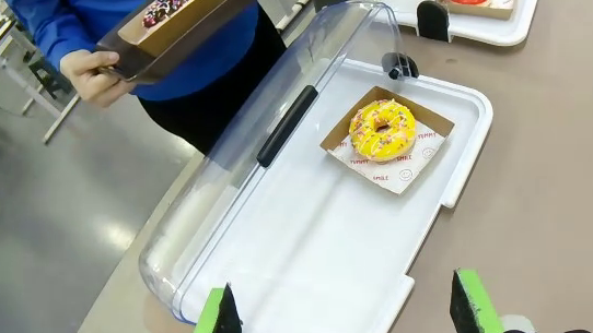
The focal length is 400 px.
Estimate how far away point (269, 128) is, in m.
0.38
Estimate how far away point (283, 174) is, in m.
0.58
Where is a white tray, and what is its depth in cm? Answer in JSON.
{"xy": [313, 246], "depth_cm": 51.2}
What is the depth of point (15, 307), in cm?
182.9
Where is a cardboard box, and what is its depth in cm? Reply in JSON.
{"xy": [393, 175], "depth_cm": 51.9}
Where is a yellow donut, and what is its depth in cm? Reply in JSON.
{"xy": [381, 129], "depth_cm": 55.0}
